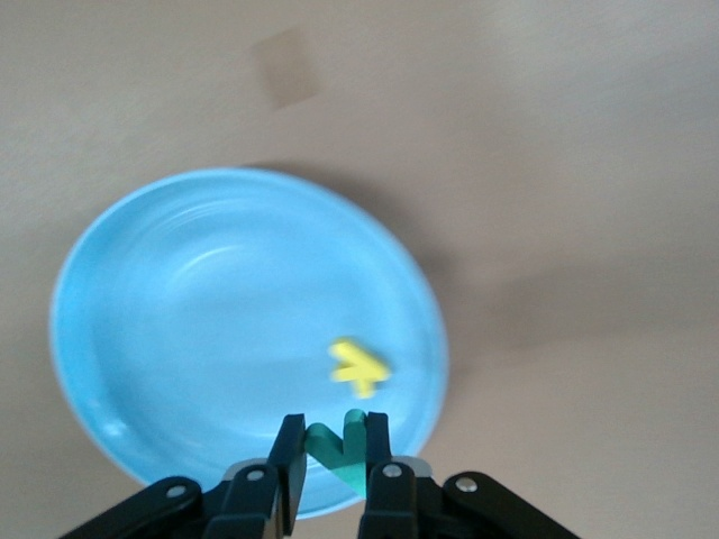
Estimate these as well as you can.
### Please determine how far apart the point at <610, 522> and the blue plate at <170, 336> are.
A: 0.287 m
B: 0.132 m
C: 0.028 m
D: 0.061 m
A

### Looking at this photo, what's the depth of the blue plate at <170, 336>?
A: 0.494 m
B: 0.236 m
B

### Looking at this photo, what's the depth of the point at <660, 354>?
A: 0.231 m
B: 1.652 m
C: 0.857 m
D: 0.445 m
A

